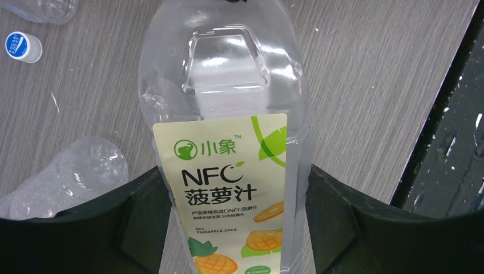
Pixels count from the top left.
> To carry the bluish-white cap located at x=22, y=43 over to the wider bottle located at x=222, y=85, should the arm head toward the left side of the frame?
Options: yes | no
no
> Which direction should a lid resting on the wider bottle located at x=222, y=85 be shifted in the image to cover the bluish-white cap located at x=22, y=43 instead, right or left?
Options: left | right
left
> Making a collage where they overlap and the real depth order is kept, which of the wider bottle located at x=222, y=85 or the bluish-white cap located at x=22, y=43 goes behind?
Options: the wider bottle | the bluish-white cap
the bluish-white cap
